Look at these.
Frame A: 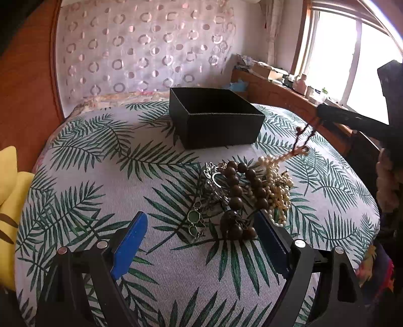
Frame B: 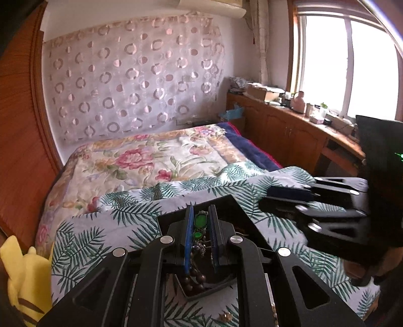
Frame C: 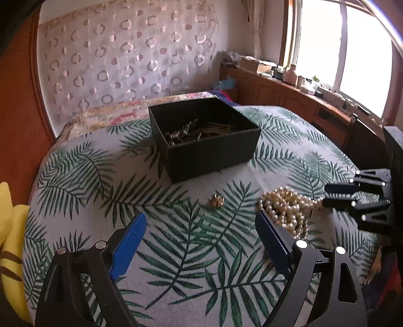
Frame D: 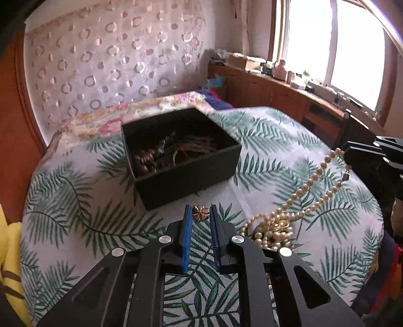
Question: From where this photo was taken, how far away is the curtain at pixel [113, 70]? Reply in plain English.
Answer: The curtain at pixel [113, 70] lies at roughly 131 centimeters from the camera.

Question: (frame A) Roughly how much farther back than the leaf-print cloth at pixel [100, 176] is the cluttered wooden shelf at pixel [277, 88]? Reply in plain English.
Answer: With the leaf-print cloth at pixel [100, 176] set to zero depth, the cluttered wooden shelf at pixel [277, 88] sits at 117 centimeters.

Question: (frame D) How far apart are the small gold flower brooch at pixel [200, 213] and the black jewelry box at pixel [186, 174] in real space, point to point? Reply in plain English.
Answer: Going straight from the small gold flower brooch at pixel [200, 213] to the black jewelry box at pixel [186, 174] covers 5 centimeters.

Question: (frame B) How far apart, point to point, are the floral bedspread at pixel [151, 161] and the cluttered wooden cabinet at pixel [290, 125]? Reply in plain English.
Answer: distance from the floral bedspread at pixel [151, 161] to the cluttered wooden cabinet at pixel [290, 125] is roughly 124 centimeters

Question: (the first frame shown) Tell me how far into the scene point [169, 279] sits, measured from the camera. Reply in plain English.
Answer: The camera is separated from point [169, 279] by 10 centimeters.

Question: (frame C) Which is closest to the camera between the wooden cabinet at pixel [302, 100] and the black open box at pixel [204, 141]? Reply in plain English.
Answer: Looking at the wooden cabinet at pixel [302, 100] and the black open box at pixel [204, 141], what sits nearer the lens is the black open box.

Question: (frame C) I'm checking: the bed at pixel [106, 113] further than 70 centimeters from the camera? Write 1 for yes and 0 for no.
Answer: 1

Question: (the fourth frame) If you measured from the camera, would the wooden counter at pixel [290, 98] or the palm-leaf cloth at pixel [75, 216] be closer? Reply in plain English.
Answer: Looking at the wooden counter at pixel [290, 98] and the palm-leaf cloth at pixel [75, 216], what sits nearer the lens is the palm-leaf cloth.

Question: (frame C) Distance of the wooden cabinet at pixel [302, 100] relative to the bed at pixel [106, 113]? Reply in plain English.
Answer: A straight line from the bed at pixel [106, 113] to the wooden cabinet at pixel [302, 100] would be 165 centimeters long.

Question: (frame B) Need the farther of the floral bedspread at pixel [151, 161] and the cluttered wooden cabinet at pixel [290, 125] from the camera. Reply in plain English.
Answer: Of the floral bedspread at pixel [151, 161] and the cluttered wooden cabinet at pixel [290, 125], the one with the larger depth is the cluttered wooden cabinet.

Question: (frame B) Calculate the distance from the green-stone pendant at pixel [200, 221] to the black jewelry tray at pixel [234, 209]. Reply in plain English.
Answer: The direct distance between the green-stone pendant at pixel [200, 221] and the black jewelry tray at pixel [234, 209] works out to 14 centimeters.

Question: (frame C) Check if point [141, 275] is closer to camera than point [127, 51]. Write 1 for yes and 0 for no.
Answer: 1

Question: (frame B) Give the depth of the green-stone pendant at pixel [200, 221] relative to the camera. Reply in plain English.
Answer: The depth at the green-stone pendant at pixel [200, 221] is 12 centimeters.

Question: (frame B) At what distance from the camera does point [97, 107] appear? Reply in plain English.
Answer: The range from the camera to point [97, 107] is 142 centimeters.

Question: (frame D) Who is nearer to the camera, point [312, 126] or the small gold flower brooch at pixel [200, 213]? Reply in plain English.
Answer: Of the small gold flower brooch at pixel [200, 213] and point [312, 126], the one nearer the lens is the small gold flower brooch at pixel [200, 213].

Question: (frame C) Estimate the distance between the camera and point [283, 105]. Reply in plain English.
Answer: Point [283, 105] lies at roughly 125 centimeters from the camera.

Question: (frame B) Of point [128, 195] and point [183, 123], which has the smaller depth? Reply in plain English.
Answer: Comparing point [128, 195] with point [183, 123], the nearer to the camera is point [128, 195].

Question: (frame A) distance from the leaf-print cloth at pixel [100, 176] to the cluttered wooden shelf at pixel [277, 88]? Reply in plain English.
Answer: The 3D distance between the leaf-print cloth at pixel [100, 176] and the cluttered wooden shelf at pixel [277, 88] comes to 174 centimeters.

